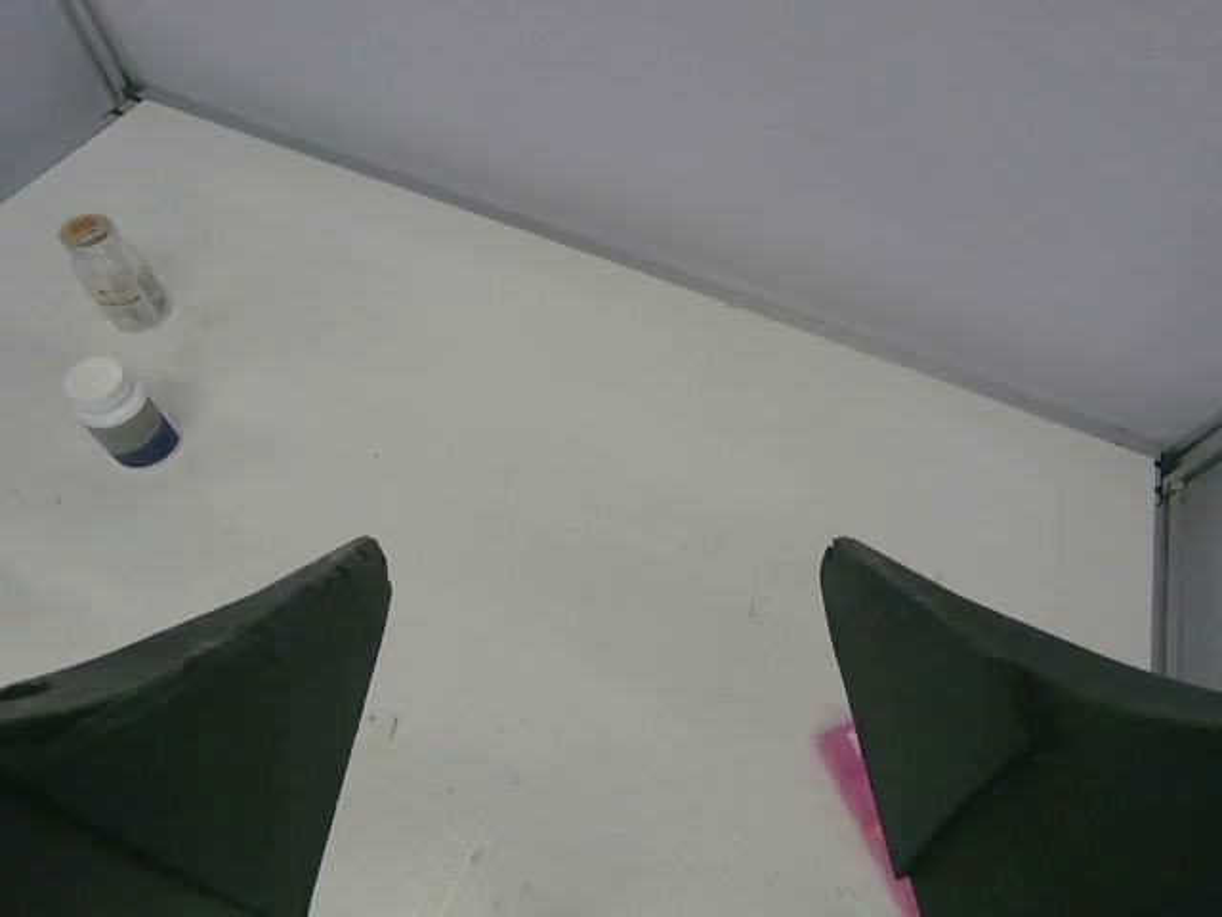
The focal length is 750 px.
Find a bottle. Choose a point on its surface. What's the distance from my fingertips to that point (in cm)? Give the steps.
Where the fingertips would meet: at (606, 552), depth ≈ 14.9 cm
Bottle: at (107, 262), depth ≈ 59.3 cm
Ahead = object depth − fingertip depth = 59.3 − 14.9 = 44.4 cm
Right of the fingertips ≈ -40.7 cm
Down from the fingertips ≈ -18.0 cm
Distance = √(ahead² + right² + down²) = √(44.4² + (-40.7)² + (-18.0)²) = 62.9 cm
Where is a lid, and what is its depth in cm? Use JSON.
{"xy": [83, 230], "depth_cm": 58.3}
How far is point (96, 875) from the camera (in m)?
0.069
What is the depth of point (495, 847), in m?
0.457
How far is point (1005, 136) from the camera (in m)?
0.527
